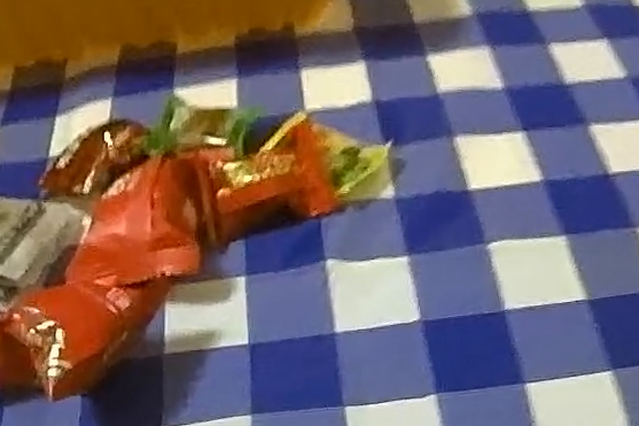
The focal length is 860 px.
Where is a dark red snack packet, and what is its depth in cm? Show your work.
Location: (107, 149)
Opposite edges: (52, 196), (140, 124)
Apparent size = √((140 − 52)² + (196 − 124)²) = 114 px
Actual size ≈ 4.4 cm
Distance from the camera = focal length × actual size ÷ apparent size = 860 × 4.4 ÷ 114 = 33.2 cm
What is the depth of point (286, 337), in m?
0.272
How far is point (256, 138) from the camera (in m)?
0.327
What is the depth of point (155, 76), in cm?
37.3
